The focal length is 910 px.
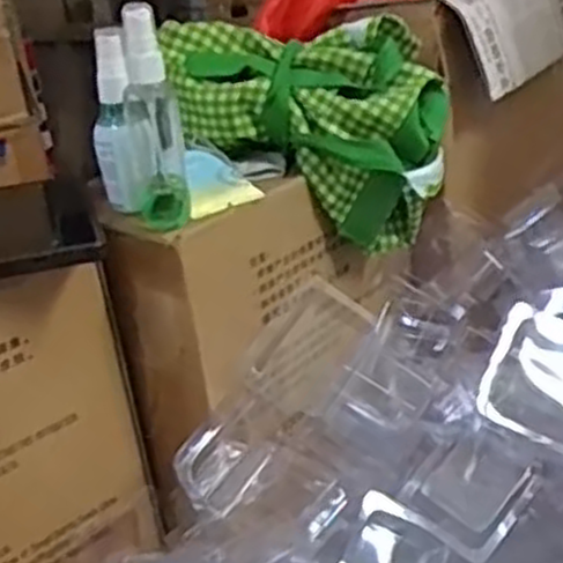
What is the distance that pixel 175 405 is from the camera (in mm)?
656

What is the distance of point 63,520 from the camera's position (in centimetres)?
63.2

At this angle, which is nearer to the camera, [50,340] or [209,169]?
[50,340]

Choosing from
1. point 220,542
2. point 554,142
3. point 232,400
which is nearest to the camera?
point 220,542

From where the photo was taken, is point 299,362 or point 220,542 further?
point 299,362

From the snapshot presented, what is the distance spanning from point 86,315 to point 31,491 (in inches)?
4.95

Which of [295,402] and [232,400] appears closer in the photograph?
[232,400]

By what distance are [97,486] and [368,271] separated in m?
0.284

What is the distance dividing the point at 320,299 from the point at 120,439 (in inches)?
7.40

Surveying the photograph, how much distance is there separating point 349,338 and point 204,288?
0.194 metres

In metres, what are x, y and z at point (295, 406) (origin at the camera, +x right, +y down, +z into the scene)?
(0.011, 0.099, 0.718)

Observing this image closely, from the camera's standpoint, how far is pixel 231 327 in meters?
0.640

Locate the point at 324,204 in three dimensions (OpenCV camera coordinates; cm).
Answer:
(3.2, -5.8, 68.7)

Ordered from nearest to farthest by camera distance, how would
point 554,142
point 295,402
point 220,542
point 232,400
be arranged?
point 220,542, point 232,400, point 295,402, point 554,142

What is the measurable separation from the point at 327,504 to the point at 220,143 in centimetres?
28.5

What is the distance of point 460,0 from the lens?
74.1 centimetres

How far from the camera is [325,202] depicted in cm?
68.6

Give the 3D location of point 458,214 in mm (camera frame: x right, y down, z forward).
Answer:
(156, -59, 803)

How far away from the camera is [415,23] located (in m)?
0.743

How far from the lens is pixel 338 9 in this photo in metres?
0.798

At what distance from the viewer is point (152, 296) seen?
24.31 inches

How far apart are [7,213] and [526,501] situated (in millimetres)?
442

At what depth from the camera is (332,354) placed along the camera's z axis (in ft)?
2.463
